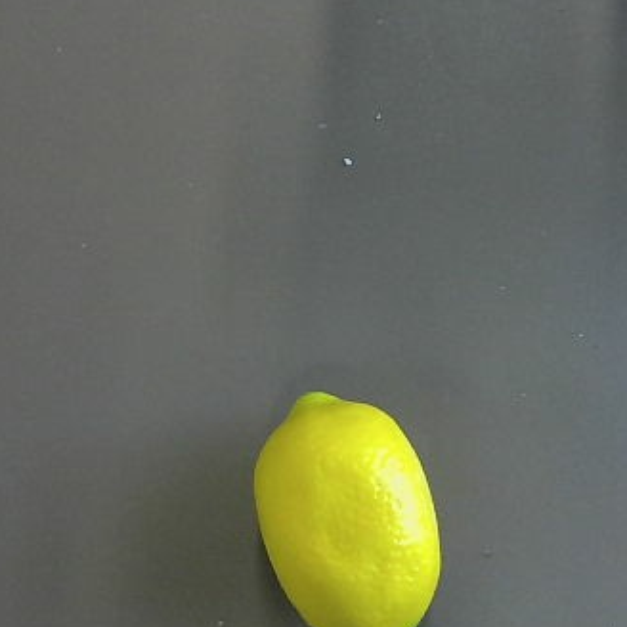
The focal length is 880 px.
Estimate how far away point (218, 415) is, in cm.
36.1
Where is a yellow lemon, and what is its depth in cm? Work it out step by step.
Pixel: (346, 520)
Opposite edges: (266, 543), (431, 502)
Apparent size = sqrt((431 - 266)^2 + (543 - 502)^2) = 170 px
Actual size: about 5.8 cm
Depth = focal length * actual size / apparent size = 880 * 5.8 / 170 = 30.0 cm
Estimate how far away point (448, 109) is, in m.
0.38
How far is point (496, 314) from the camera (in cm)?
36.2
